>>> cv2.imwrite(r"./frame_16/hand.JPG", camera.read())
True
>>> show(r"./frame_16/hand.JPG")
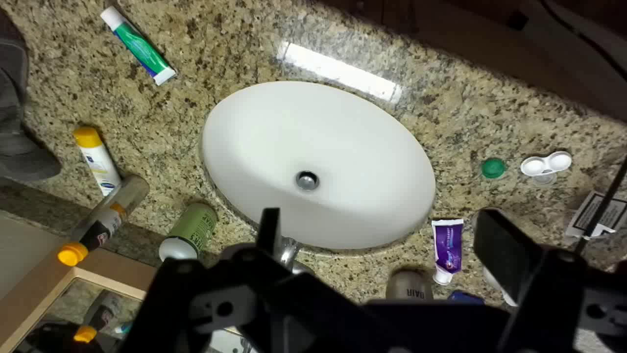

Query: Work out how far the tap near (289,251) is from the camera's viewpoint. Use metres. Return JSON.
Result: {"result_m": 0.650}
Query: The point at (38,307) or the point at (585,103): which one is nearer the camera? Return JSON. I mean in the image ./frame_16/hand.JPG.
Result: {"result": "point at (585,103)"}
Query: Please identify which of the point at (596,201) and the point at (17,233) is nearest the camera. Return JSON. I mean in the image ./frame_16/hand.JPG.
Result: {"result": "point at (596,201)"}
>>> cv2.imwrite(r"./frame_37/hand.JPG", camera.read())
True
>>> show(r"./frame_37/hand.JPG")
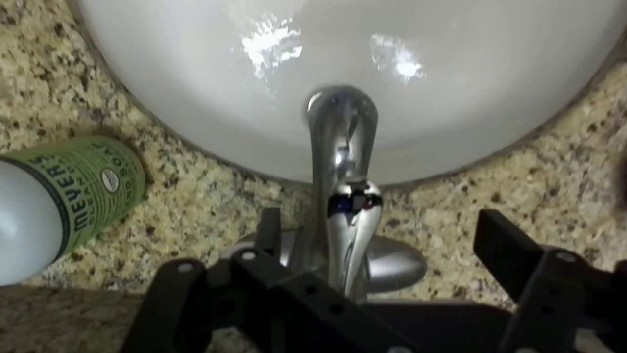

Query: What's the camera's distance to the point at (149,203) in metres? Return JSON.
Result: {"result_m": 0.282}
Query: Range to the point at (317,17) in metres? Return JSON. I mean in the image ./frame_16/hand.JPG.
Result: {"result_m": 0.471}
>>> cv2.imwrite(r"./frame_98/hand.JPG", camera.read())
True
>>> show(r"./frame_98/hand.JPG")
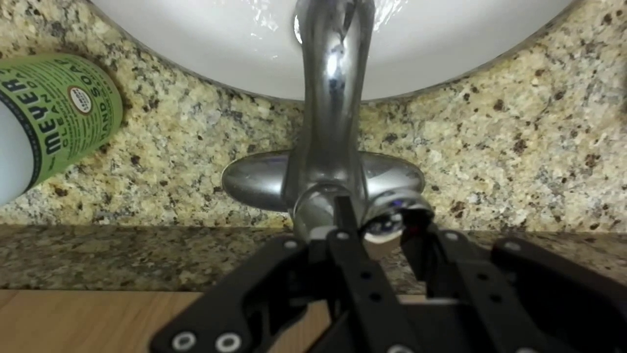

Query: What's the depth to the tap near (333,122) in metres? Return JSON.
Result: {"result_m": 0.200}
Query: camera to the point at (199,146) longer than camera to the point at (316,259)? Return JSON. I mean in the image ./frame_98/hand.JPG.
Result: {"result": true}
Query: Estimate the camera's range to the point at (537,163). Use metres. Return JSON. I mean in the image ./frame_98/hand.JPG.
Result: {"result_m": 0.278}
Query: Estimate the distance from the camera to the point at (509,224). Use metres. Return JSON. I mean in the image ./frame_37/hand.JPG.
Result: {"result_m": 0.141}
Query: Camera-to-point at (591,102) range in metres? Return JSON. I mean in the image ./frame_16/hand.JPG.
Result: {"result_m": 0.488}
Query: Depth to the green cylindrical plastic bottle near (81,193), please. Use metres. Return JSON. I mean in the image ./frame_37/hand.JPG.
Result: {"result_m": 0.201}
